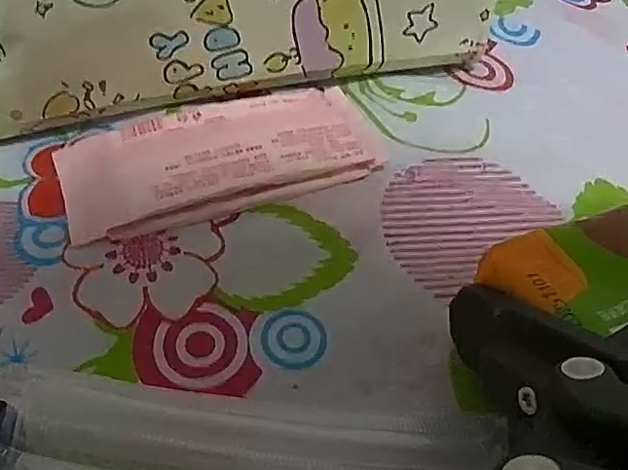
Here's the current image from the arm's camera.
> Is the pink tissue pack lost if only the left half of the frame is kept?
no
> If this photo were flipped left to right, which half would the pink tissue pack appear in, right or left?
right
